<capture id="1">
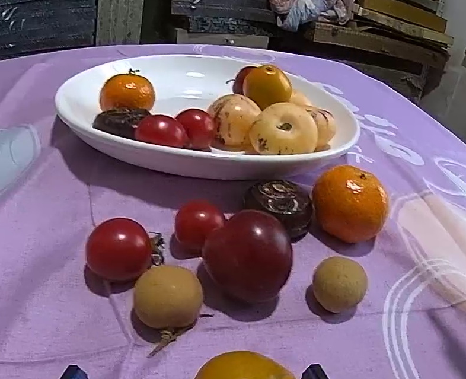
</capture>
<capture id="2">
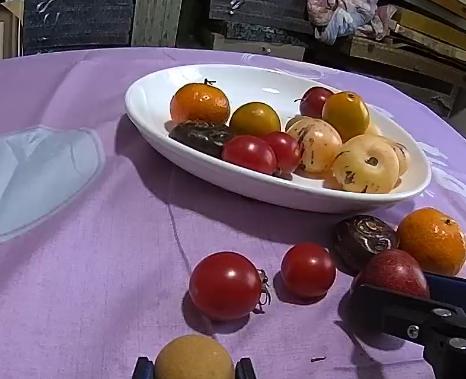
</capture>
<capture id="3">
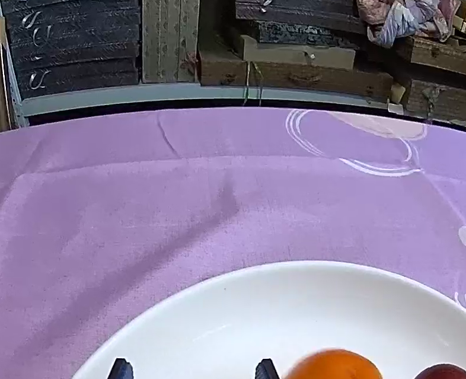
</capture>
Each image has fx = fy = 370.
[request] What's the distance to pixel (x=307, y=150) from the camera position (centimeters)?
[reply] 34.9 centimeters
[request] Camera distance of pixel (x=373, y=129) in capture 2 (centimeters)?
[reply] 30.0 centimeters
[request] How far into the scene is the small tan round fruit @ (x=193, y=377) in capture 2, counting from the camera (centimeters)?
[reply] 9.9 centimeters
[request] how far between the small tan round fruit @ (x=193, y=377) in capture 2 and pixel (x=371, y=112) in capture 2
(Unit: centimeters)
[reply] 34.0 centimeters
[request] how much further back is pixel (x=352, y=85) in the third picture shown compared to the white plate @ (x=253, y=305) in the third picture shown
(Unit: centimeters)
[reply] 93.4 centimeters
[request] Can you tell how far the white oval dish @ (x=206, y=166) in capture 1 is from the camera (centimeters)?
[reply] 21.0 centimeters
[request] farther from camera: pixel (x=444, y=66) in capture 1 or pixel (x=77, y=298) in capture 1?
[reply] pixel (x=444, y=66) in capture 1
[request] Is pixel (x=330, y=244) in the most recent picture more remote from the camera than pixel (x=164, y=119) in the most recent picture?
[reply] no
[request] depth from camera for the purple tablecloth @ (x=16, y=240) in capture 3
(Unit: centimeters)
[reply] 23.0 centimeters
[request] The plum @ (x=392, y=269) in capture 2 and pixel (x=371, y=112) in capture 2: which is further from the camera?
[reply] pixel (x=371, y=112) in capture 2
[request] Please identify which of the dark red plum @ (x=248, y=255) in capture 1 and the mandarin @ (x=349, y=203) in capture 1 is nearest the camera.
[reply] the dark red plum
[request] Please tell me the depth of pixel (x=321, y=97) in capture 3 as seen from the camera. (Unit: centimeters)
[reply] 110.4 centimeters
